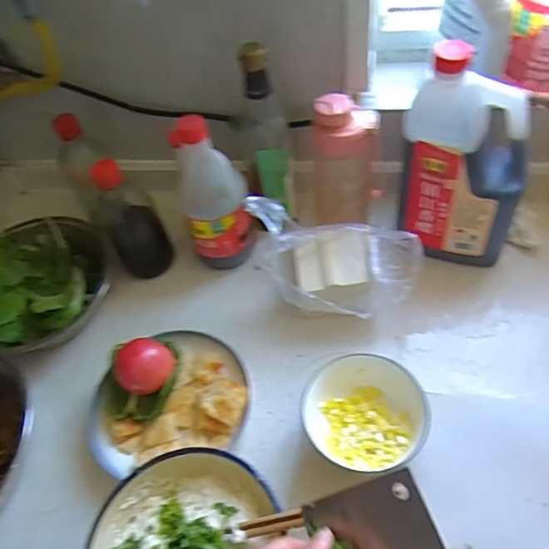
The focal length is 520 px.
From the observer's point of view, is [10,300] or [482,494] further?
[10,300]

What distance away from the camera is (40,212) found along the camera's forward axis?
878 millimetres

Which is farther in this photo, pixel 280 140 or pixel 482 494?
pixel 280 140

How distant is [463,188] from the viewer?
578 mm

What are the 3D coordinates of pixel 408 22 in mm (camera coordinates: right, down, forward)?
(178, -335, 686)

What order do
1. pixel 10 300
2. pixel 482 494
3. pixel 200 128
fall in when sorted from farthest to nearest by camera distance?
1. pixel 10 300
2. pixel 200 128
3. pixel 482 494

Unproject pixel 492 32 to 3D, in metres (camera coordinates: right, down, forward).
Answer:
(0.244, -0.270, 0.577)

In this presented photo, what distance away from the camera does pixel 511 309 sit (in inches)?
25.69

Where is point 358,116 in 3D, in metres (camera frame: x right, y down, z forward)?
(0.098, -0.184, 0.599)

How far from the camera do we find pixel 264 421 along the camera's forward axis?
0.581m

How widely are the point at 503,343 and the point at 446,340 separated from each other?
66mm

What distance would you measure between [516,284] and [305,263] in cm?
29.1

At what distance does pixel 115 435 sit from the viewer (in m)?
0.564

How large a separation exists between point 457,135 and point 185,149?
0.979 feet

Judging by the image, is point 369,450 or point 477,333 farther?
point 477,333

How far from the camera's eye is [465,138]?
1.794 ft

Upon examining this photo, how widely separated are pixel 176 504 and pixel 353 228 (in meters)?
0.356

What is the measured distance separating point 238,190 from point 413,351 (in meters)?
0.284

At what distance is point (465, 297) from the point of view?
688 mm

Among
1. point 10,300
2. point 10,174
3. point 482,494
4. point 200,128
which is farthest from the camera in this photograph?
point 10,174

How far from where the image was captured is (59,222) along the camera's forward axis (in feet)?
2.385

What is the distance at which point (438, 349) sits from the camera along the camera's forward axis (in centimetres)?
61.2

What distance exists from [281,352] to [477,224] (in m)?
0.282
